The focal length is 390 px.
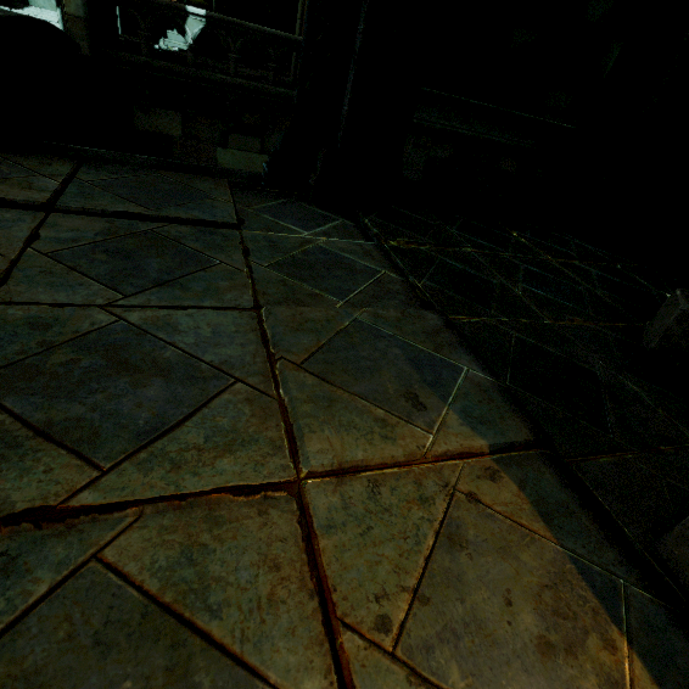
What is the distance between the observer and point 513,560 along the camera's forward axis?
1.08 metres

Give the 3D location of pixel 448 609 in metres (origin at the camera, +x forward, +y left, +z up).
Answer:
(0.94, -0.25, -0.64)

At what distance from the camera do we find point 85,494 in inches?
37.8

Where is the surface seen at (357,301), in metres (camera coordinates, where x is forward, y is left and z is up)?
(2.06, -0.07, 0.23)

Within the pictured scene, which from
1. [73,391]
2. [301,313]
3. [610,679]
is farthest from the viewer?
[301,313]

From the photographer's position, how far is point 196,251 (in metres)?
2.10

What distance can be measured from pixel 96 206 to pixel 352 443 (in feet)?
6.66

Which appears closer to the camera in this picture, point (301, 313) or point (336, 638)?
point (336, 638)

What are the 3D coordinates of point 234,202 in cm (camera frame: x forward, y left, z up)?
(281, 80, 102)

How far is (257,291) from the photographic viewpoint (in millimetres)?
1910

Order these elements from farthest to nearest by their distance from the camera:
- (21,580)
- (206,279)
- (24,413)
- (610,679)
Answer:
(206,279) > (24,413) > (610,679) > (21,580)

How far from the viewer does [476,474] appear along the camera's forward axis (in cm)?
130

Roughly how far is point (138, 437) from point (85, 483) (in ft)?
0.57

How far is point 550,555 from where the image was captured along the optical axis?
44.1 inches

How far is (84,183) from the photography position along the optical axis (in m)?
2.40

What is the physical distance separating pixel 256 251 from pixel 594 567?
205 centimetres

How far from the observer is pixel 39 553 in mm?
863

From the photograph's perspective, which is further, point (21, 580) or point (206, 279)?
point (206, 279)

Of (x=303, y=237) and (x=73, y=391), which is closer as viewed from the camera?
(x=73, y=391)

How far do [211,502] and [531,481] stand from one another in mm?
1036

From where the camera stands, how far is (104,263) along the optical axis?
1.80m

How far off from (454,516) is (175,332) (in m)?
1.20

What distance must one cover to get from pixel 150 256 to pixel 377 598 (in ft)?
5.94
